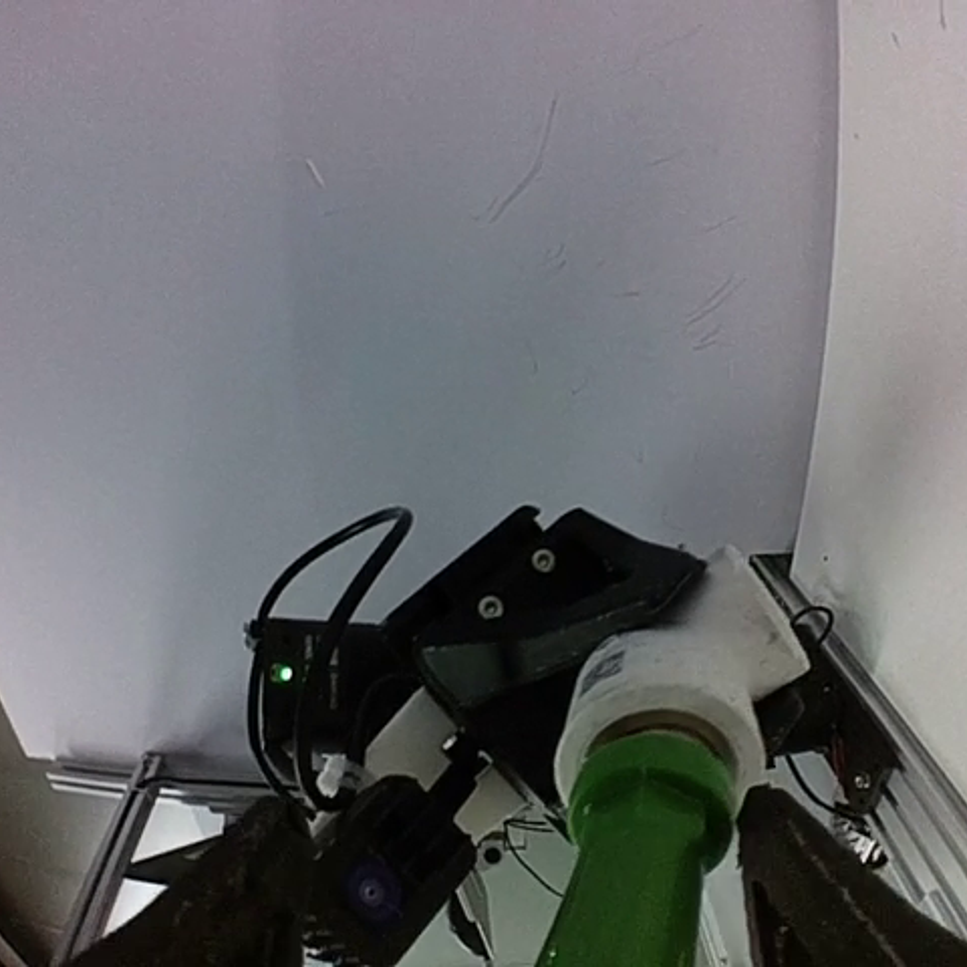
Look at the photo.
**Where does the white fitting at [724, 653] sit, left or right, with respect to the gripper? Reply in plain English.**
To line up with the white fitting at [724, 653], the gripper must shift right.

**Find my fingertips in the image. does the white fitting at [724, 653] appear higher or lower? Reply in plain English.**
In the image, the white fitting at [724, 653] appears higher than the fingertips.

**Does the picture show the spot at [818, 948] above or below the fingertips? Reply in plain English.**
In the picture, the spot at [818, 948] is below the fingertips.

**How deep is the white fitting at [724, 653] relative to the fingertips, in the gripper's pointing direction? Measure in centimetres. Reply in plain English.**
Along where the gripper points, the separation between its tips and the white fitting at [724, 653] is 3.8 centimetres.

